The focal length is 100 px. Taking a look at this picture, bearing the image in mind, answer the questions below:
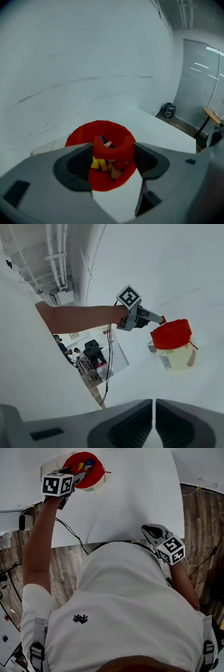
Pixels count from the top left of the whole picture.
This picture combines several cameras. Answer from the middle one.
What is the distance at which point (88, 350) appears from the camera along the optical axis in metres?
2.713

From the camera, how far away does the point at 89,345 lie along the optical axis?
274.0 centimetres

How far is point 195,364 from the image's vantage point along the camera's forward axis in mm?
312

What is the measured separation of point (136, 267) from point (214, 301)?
0.630 meters

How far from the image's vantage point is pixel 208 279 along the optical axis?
11.83 inches

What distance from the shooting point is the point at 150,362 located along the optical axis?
0.588 m

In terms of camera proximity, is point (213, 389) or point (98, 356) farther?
point (98, 356)

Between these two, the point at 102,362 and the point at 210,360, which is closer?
the point at 210,360

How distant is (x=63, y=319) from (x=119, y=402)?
374 millimetres

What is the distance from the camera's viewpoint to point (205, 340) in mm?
405

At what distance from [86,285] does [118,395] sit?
7.901 ft

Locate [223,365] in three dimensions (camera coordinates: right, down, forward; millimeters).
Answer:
(378, 96, 204)

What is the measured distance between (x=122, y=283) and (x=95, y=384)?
273.8 centimetres

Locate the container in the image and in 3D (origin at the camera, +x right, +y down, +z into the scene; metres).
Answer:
[172, 335], at (0.219, -0.006, 0.332)

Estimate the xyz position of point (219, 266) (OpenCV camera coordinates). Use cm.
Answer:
(40.4, -33.3, 23.7)

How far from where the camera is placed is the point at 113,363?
1785mm

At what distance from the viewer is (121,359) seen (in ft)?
5.979

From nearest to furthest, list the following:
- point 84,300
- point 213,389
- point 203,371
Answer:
point 213,389
point 203,371
point 84,300
